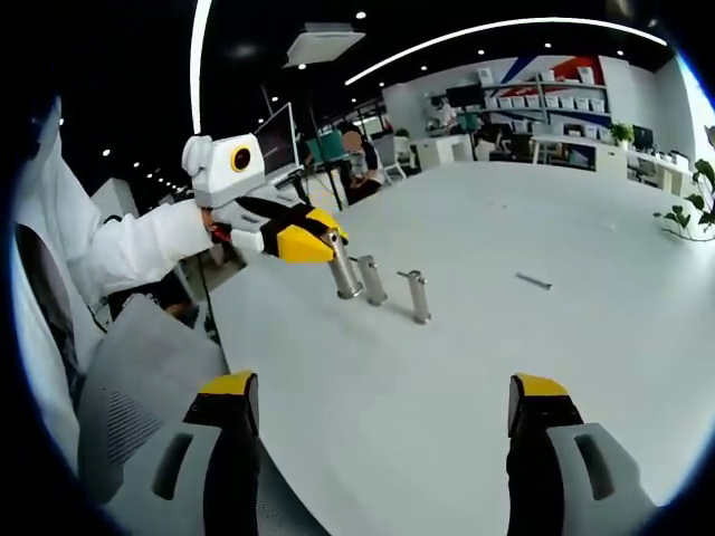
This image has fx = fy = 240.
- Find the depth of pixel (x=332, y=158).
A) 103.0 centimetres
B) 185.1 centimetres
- B
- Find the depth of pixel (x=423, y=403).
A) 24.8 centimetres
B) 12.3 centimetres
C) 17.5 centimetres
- C
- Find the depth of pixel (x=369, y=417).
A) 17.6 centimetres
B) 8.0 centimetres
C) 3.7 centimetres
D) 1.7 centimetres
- A
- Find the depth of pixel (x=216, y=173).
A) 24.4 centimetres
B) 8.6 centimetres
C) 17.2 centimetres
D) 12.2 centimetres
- C
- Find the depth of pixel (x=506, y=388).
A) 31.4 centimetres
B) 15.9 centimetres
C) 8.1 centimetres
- B
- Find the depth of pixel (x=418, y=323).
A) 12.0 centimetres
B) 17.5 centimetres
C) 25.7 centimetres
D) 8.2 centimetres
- C
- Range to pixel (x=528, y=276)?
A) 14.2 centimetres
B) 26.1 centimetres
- B
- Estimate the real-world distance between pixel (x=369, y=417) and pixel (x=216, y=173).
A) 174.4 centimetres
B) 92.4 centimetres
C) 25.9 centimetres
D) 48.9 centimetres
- C
